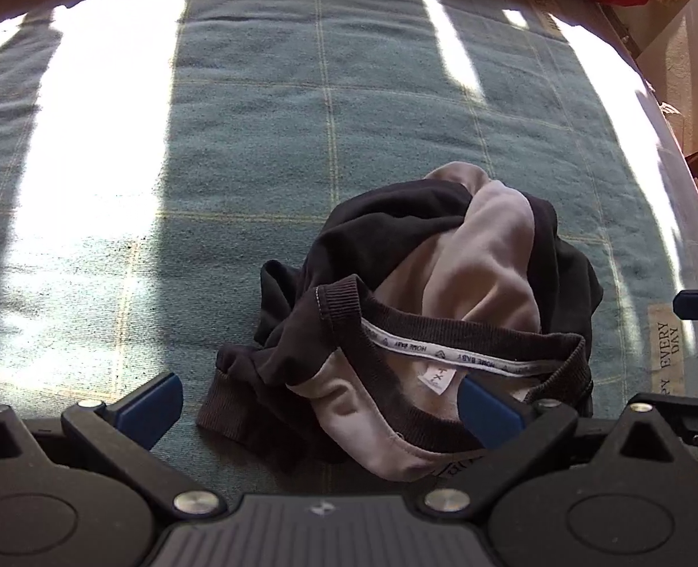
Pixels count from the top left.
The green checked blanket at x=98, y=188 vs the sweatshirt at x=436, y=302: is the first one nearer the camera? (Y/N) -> N
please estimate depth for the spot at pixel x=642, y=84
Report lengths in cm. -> 58.0
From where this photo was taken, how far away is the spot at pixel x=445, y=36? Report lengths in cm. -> 45.9
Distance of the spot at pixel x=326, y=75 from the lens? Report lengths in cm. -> 39.8
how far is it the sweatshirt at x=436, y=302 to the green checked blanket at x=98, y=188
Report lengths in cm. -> 28.8
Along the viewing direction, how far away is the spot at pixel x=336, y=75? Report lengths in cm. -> 40.1
